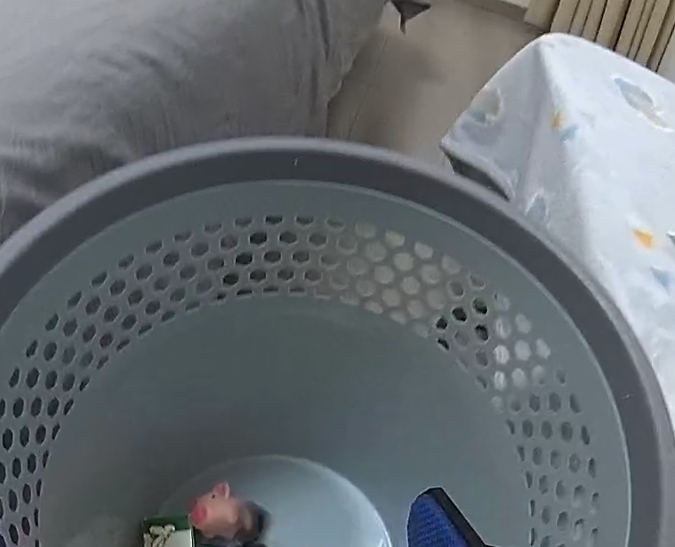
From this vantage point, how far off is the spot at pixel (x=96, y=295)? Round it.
9 inches.
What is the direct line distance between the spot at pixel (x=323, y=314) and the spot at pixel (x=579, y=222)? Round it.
6 inches.
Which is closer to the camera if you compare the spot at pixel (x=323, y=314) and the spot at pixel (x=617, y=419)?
The spot at pixel (x=617, y=419).
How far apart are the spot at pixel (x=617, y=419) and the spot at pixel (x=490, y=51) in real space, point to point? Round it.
65 inches.
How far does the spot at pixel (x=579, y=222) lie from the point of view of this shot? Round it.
12 inches.
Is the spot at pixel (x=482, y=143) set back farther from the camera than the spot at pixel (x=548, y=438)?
Yes.
